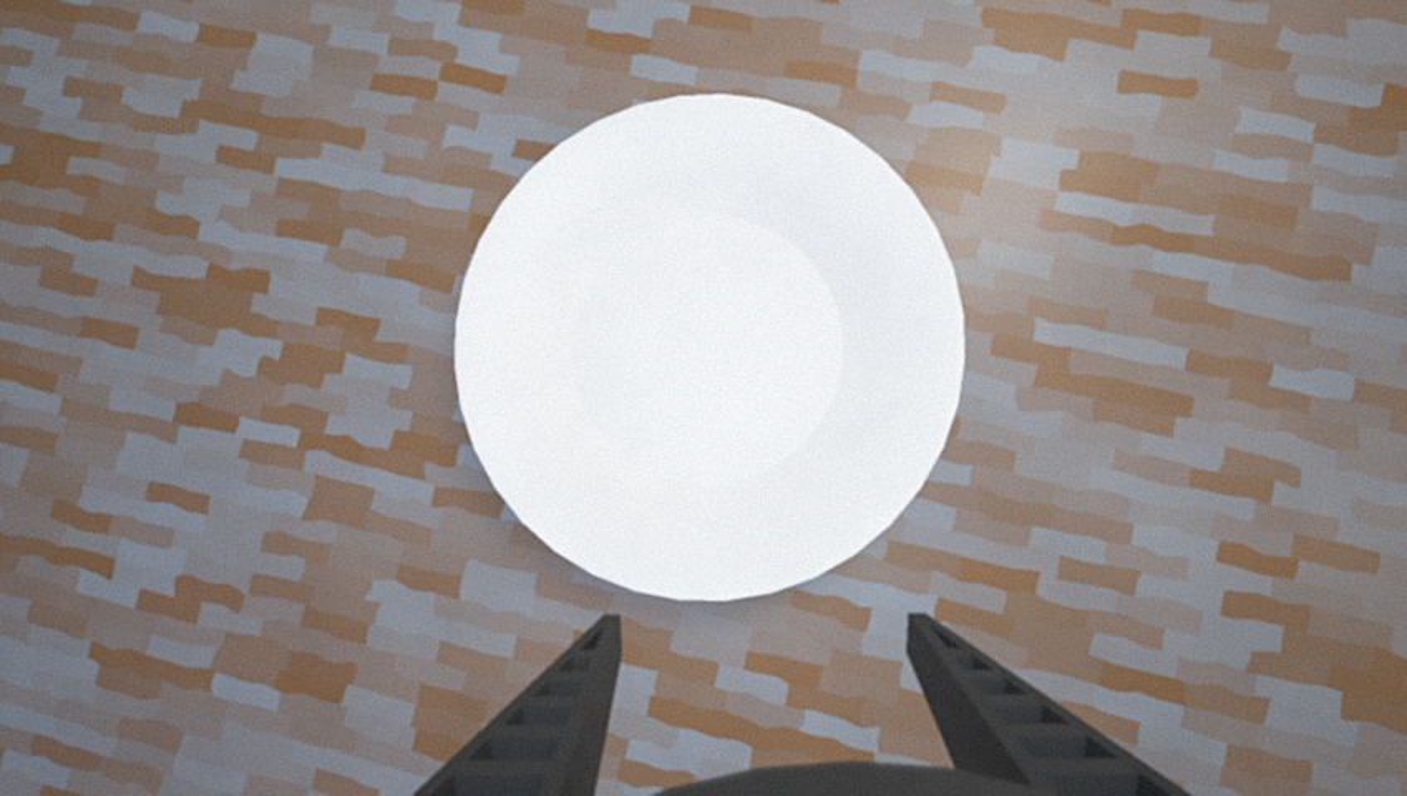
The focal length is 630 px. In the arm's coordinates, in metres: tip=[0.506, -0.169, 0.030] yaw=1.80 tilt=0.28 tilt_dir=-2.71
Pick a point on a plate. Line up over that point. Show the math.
Plate: at (709, 347)
Spot straight below the gripper: (758, 547)
Offset right in the picture ≈ -0.020 m
Offset up in the picture ≈ 0.083 m
Picture right, in the arm's axes = (cos(yaw), sin(yaw)) = (cos(1.80), sin(1.80)) = (-0.227, 0.974)
Picture up, in the arm's axes = (-sin(yaw), cos(yaw)) = (-0.974, -0.227)
Move = offset right × picture right + offset up × picture up = -0.020 × (-0.227, 0.974) + 0.083 × (-0.974, -0.227) = (-0.076, -0.038) m
Goal = tip + move = (0.506, -0.169) + (-0.076, -0.038) = (0.430, -0.207) m
Length of the move = √((-0.076)² + (-0.038)²) = 0.085 m
Lined up to begin with (within 0.02 m)? 0.085 ≥ 0.02, so no
